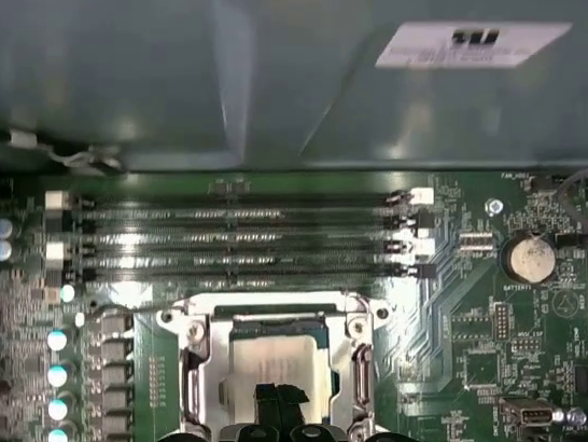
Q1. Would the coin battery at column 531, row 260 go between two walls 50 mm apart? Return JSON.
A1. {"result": true}

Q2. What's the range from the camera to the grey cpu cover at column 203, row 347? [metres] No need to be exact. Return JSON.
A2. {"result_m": 0.18}

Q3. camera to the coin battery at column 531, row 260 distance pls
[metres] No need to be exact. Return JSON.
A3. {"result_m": 0.18}

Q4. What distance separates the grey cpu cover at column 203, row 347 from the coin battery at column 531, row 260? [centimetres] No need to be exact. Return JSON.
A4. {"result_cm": 15}

